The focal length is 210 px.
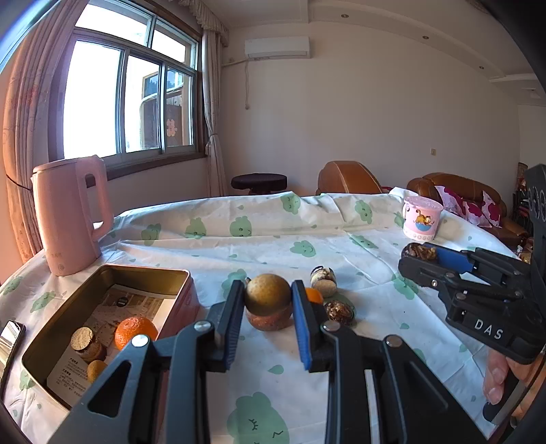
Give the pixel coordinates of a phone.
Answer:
(9, 342)

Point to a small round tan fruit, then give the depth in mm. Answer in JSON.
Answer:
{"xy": [267, 294], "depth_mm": 108}

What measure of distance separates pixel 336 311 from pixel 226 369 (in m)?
0.152

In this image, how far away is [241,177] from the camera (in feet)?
7.375

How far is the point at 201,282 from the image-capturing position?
10.91 inches

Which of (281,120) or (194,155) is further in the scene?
(281,120)

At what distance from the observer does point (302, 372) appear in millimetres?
153

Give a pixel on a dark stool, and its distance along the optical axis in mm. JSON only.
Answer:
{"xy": [259, 181], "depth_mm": 2034}

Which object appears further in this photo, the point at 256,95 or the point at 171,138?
the point at 256,95

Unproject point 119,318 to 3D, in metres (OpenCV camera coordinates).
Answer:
(-0.182, 0.105, 0.196)

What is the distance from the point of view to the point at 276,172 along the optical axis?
2512 millimetres

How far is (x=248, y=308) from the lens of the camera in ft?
0.365

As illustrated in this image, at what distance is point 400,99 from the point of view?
72.22 inches

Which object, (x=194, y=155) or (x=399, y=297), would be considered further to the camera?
(x=194, y=155)

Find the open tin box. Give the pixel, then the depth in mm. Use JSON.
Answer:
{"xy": [102, 273], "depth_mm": 222}

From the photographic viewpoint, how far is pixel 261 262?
33.0 cm

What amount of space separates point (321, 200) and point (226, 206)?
0.219m

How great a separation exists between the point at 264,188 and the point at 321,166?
0.847 m

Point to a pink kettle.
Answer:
(68, 215)

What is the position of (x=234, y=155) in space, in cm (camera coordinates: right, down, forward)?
(-40.7, -98.3, 249.4)

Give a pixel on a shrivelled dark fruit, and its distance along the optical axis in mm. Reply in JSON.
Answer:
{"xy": [339, 311], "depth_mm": 190}

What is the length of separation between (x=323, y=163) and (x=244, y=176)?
97.4cm

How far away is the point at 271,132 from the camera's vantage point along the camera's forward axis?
2.334 m
